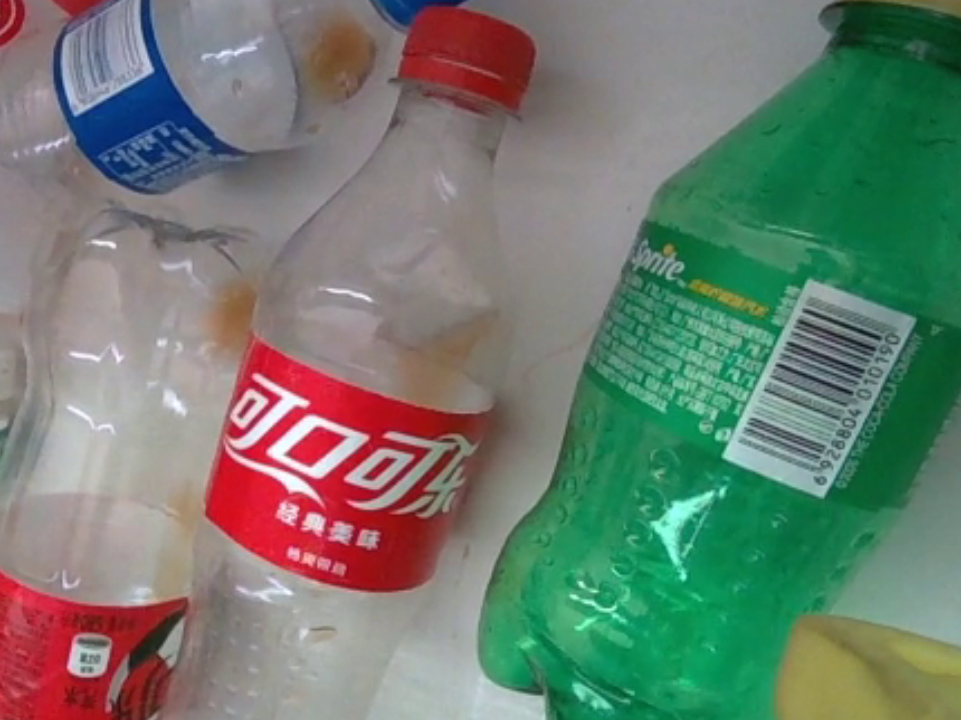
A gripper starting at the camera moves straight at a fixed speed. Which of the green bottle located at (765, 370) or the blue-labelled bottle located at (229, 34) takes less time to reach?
the green bottle
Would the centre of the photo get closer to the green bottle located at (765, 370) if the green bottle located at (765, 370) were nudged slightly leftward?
yes
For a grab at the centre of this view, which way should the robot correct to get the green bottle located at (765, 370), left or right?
right
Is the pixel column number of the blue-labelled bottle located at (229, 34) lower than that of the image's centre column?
yes
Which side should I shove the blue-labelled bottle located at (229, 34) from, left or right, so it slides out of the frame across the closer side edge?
right
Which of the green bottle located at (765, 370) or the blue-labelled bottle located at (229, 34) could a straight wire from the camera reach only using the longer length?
the blue-labelled bottle
